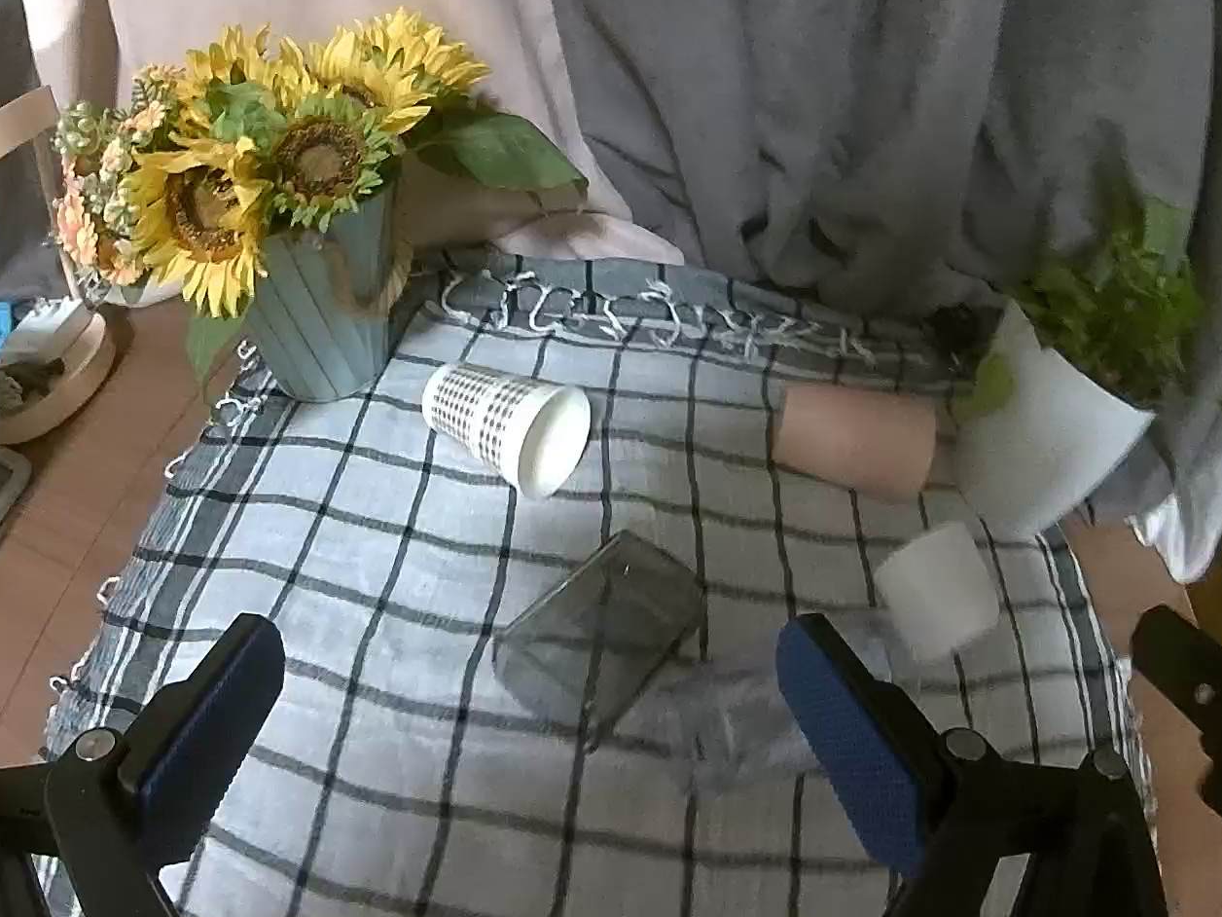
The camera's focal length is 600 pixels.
For the checked cloth near (419,866) to be centred across the width of the image, it must move to the right.
the white cup near (527,426) is the destination; in depth from the camera, the checked cloth near (419,866) goes farther
Looking at the image, the checked cloth near (419,866) is positioned relative to the white cup near (527,426) in this vertical direction: down.
